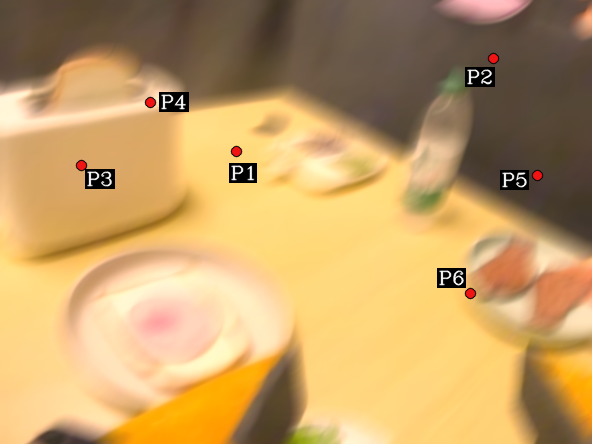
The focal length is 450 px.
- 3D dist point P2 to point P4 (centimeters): 56
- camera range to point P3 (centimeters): 43
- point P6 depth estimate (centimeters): 47
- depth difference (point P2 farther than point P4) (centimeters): 21
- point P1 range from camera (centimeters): 74
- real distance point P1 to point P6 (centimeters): 46
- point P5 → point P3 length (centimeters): 69
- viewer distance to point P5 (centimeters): 68
